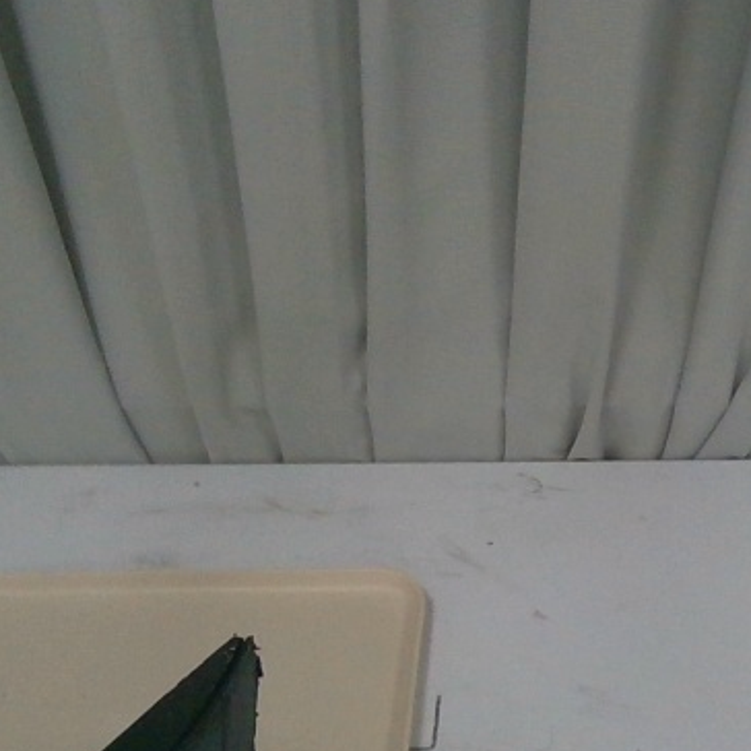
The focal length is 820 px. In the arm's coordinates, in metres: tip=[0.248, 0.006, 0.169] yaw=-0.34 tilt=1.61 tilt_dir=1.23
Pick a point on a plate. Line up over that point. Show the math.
Plate: pixel (81, 677)
Where the gripper would land: below the picture
Offset right in the picture ≈ -0.240 m
Offset up in the picture ≈ 0.262 m
Picture right, in the arm's axes = (cos(yaw), sin(yaw)) = (cos(-0.34), sin(-0.34)) = (0.943, -0.333)
Picture up, in the arm's axes = (-sin(yaw), cos(yaw)) = (0.333, 0.943)
Move = offset right × picture right + offset up × picture up = -0.240 × (0.943, -0.333) + 0.262 × (0.333, 0.943) = (-0.139, 0.327) m
Goal = tip + move = (0.248, 0.006) + (-0.139, 0.327) = (0.109, 0.333) m
Length of the move = √((-0.139)² + 0.327²) = 0.355 m
Lined up before moving (within 0.02 m)? 0.355 ≥ 0.02, so no
